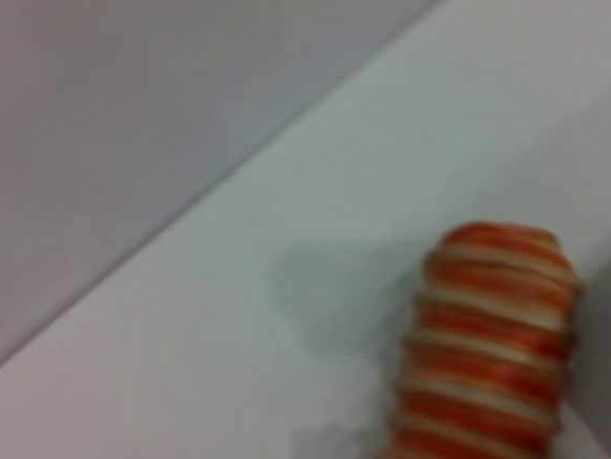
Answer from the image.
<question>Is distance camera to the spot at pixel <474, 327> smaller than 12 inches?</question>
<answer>Yes</answer>
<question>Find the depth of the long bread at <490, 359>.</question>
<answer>The depth is 222 millimeters.</answer>
